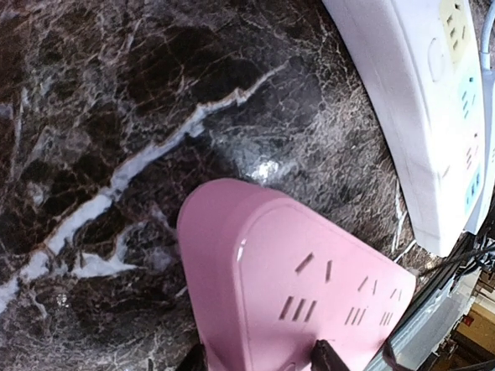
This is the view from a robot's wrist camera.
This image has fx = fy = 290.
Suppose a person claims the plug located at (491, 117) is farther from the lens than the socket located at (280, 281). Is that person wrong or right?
right
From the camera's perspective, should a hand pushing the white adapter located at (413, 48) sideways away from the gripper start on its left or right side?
left
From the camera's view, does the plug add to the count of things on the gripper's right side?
yes
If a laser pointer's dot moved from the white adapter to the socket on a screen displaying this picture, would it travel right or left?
left
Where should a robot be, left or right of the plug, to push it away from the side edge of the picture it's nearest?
right
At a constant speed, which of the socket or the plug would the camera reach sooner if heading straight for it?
the socket
